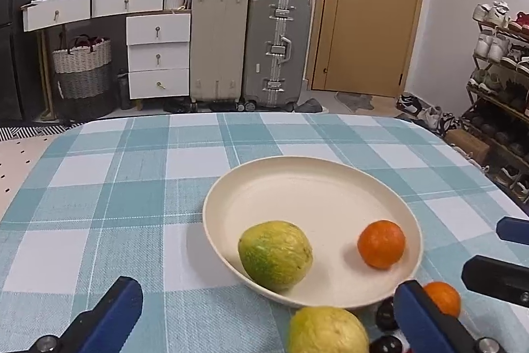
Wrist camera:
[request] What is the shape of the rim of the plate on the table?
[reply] The rim of the plate is round.
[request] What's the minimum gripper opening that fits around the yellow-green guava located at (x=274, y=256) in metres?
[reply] I'd say 0.060 meters.
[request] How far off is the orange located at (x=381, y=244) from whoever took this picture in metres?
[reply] Around 0.266 meters.
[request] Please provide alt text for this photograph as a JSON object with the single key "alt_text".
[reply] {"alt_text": "Fruit on and beside a pale plate on a checked tablecloth, with suitcases and a shoe rack in the background."}
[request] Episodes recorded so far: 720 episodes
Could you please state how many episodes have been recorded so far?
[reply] 720 episodes
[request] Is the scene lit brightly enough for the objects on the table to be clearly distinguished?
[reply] Yes, the scene is well lit and the objects on the table are clearly distinguishable.
